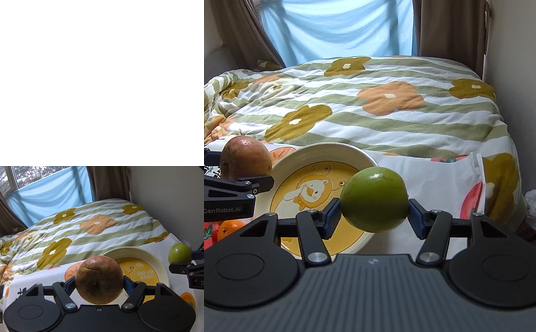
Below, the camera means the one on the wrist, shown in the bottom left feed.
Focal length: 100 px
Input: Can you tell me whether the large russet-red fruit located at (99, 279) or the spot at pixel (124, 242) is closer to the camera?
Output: the large russet-red fruit located at (99, 279)
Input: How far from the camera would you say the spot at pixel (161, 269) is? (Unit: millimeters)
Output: 212 mm
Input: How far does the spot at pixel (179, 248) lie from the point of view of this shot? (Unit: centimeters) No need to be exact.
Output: 14 cm
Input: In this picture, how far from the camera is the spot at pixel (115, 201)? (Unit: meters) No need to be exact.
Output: 1.07 m
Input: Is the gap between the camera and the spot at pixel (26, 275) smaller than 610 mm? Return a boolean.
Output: true
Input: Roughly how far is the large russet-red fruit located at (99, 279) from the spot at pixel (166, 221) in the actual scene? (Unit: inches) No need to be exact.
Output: 38 in
